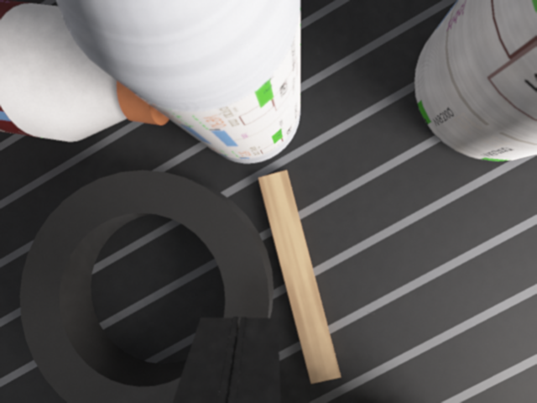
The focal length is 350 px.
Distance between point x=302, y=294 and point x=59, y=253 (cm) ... 11.3 cm
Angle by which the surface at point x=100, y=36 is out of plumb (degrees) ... 24 degrees
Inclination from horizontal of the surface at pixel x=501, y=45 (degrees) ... 90 degrees
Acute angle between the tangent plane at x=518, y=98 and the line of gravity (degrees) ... 0 degrees
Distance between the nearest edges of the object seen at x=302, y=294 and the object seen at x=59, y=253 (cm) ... 0.5 cm
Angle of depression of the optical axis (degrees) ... 85 degrees
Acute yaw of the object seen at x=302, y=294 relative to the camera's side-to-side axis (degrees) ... 76 degrees
